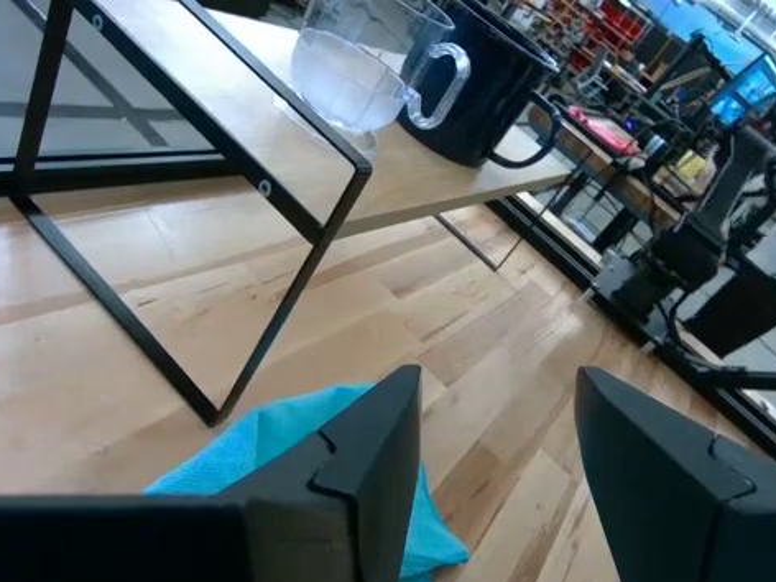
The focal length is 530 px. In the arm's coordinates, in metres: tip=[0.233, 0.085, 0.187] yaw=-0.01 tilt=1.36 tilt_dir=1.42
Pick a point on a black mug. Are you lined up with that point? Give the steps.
Black mug: pixel (512, 66)
Going straight down, the gripper lands: below the image
Offset right in the image ≈ 0.018 m
Offset up in the image ≈ 0.300 m
Image right, in the arm's axes = (cos(yaw), sin(yaw)) = (cos(-0.01), sin(-0.01)) = (1.000, -0.010)
Image up, in the arm's axes = (-sin(yaw), cos(yaw)) = (0.010, 1.000)
Move = offset right * image right + offset up * image up = 0.018 * (1.000, -0.010) + 0.300 * (0.010, 1.000) = (0.021, 0.300) m
Target = tip + move = (0.233, 0.085) + (0.021, 0.300) = (0.254, 0.385) m
Length of the move = sqrt(0.021^2 + 0.300^2) = 0.301 m
Lined up (within 0.02 m)? 0.301 >= 0.02, so no
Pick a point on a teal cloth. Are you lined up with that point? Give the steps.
Teal cloth: pixel (281, 421)
Going straight down, the gripper lands: below the image
Offset right in the image ≈ -0.016 m
Offset up in the image ≈ 0.128 m
Image right, in the arm's axes = (cos(yaw), sin(yaw)) = (cos(-0.01), sin(-0.01)) = (1.000, -0.010)
Image up, in the arm's axes = (-sin(yaw), cos(yaw)) = (0.010, 1.000)
Move = offset right * image right + offset up * image up = -0.016 * (1.000, -0.010) + 0.128 * (0.010, 1.000) = (-0.015, 0.128) m
Target = tip + move = (0.233, 0.085) + (-0.015, 0.128) = (0.218, 0.213) m
Length of the move = sqrt((-0.015)^2 + 0.128^2) = 0.129 m
Lined up (within 0.02 m)? 0.129 >= 0.02, so no
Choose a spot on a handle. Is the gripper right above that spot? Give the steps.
Handle: pixel (508, 163)
Going straight down, the gripper lands: below the image
Offset right in the image ≈ 0.058 m
Offset up in the image ≈ 0.315 m
Image right, in the arm's axes = (cos(yaw), sin(yaw)) = (cos(-0.01), sin(-0.01)) = (1.000, -0.010)
Image up, in the arm's axes = (-sin(yaw), cos(yaw)) = (0.010, 1.000)
Move = offset right * image right + offset up * image up = 0.058 * (1.000, -0.010) + 0.315 * (0.010, 1.000) = (0.061, 0.314) m
Target = tip + move = (0.233, 0.085) + (0.061, 0.314) = (0.294, 0.399) m
Length of the move = sqrt(0.061^2 + 0.314^2) = 0.320 m
Lined up (within 0.02 m)? 0.320 >= 0.02, so no
